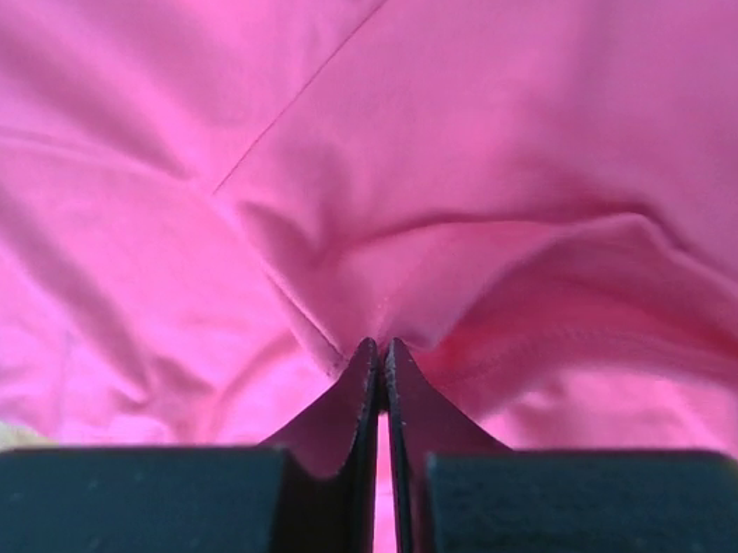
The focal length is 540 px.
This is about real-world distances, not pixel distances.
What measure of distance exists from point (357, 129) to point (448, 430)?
95 mm

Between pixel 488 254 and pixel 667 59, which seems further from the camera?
pixel 488 254

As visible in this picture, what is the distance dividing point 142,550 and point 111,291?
212mm

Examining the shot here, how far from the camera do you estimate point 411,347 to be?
16.4 cm

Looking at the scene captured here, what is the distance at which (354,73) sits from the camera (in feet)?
0.476

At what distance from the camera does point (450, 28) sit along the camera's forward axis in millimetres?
134

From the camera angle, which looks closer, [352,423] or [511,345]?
[352,423]

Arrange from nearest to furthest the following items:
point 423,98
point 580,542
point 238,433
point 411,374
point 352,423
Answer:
1. point 580,542
2. point 352,423
3. point 411,374
4. point 423,98
5. point 238,433

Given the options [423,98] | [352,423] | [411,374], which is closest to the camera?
[352,423]

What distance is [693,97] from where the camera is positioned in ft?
0.415

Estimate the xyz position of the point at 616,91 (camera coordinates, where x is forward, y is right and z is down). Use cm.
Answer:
(13.0, 6.1, -4.5)

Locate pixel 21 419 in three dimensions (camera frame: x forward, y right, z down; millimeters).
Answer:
(298, -189, 78)

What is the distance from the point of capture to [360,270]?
16.6 centimetres

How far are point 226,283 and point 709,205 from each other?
0.502 feet

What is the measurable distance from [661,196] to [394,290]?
0.252 ft

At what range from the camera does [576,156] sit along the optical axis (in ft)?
0.449

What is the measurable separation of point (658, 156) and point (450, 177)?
0.173 ft

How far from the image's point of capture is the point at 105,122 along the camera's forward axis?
181 millimetres

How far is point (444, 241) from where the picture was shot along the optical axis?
154 mm

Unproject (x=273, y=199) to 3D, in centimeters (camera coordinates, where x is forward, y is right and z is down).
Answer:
(16.8, -2.9, -2.4)

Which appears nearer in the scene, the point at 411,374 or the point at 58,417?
the point at 411,374

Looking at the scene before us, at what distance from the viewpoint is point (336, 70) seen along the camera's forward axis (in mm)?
147

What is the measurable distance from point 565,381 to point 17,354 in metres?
0.258
